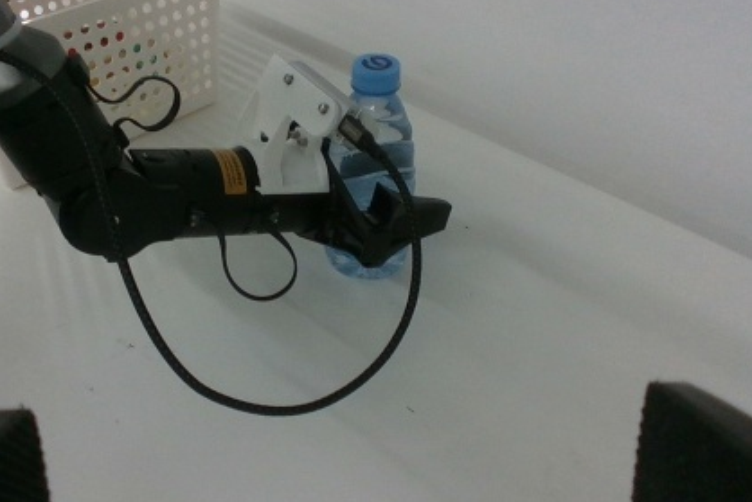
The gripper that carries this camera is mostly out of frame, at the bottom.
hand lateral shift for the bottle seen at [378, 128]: 3.6 cm right
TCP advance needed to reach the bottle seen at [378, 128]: 43.0 cm
